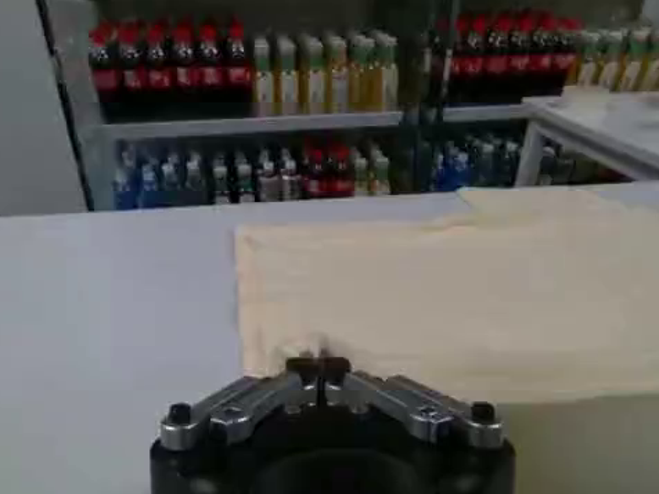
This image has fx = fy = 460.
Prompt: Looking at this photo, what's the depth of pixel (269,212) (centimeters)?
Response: The camera is 60.9 cm from pixel (269,212).

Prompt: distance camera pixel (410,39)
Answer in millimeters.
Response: Its depth is about 1277 mm.

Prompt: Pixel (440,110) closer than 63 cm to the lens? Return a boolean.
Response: false

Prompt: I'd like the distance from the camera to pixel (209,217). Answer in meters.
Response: 0.588 m from the camera.

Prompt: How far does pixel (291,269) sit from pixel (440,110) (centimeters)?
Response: Around 96.5 cm, point to point.

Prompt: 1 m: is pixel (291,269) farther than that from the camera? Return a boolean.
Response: false

